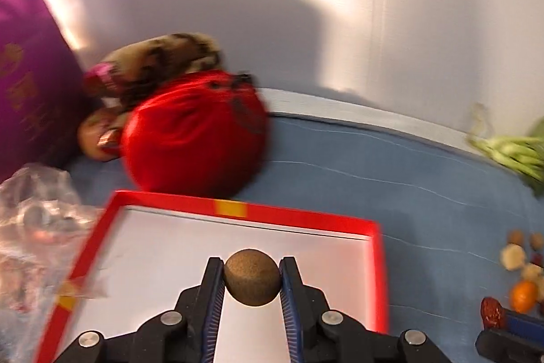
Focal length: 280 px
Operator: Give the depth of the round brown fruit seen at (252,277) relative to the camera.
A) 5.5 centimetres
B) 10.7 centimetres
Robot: B
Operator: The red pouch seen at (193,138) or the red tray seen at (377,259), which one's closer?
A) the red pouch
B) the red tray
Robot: B
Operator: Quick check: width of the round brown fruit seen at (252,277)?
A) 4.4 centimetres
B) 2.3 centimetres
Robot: B
